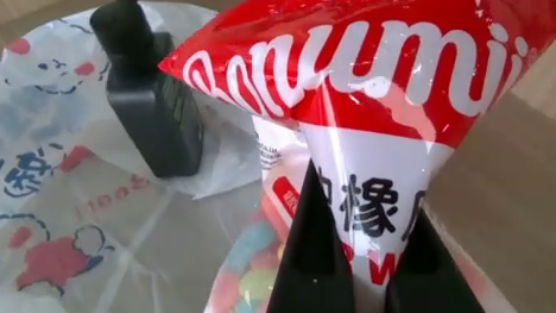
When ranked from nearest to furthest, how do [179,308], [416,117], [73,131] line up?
[416,117] < [179,308] < [73,131]

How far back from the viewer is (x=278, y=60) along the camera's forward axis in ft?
0.28

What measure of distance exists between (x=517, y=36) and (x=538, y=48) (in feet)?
0.04

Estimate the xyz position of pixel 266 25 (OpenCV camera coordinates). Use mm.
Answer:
(-3, -33, 101)

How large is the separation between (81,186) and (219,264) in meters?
0.14

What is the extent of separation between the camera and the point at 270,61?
0.09 metres

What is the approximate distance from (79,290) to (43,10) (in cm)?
36.4

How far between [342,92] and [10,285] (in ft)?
1.02

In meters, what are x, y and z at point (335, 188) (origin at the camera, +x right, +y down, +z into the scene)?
(0.011, 0.006, 0.073)

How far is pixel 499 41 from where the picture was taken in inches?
3.02

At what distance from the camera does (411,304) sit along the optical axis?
0.07 metres

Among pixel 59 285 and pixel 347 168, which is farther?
pixel 59 285

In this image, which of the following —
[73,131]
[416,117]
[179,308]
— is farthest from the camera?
[73,131]

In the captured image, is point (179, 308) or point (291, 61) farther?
point (179, 308)

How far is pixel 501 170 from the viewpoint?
31.3 centimetres

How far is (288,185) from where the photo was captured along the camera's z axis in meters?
0.13

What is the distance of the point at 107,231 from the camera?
30.6 centimetres

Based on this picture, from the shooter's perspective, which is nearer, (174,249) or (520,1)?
(520,1)

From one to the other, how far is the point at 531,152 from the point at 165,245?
316 mm

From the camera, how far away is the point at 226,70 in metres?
0.10

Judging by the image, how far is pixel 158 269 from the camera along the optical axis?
0.28 meters

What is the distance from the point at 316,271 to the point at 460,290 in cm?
2.7

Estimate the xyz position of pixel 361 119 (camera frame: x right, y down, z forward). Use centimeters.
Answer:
(1.6, -0.7, 7.1)
